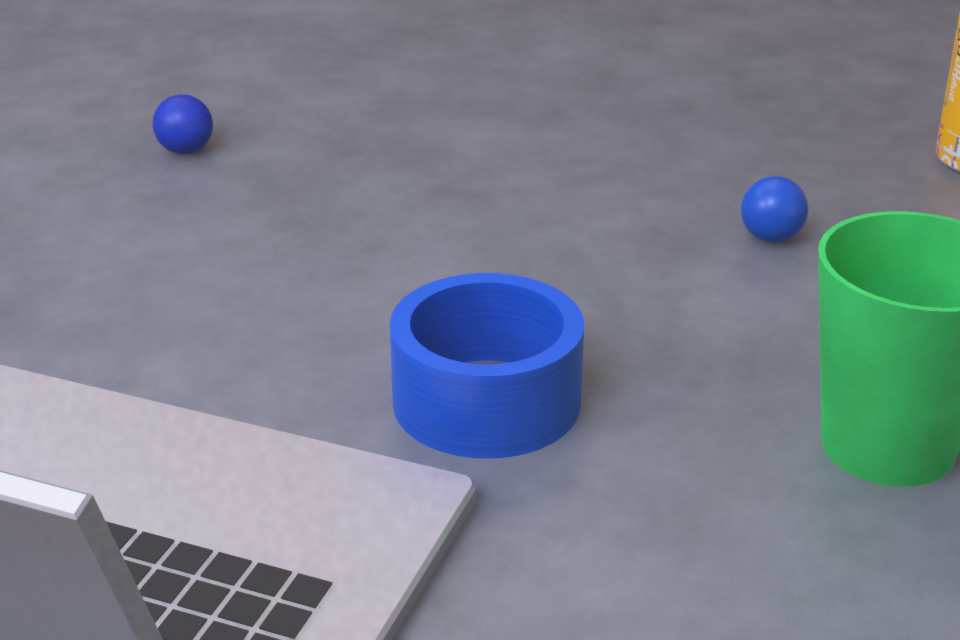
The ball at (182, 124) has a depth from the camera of 98cm.
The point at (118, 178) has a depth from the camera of 98cm.
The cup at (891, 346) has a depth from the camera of 65cm.
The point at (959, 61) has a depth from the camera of 95cm.
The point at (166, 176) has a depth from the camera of 98cm.
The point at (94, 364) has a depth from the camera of 79cm.
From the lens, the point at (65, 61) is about 115cm away.
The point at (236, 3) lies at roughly 125cm from the camera.
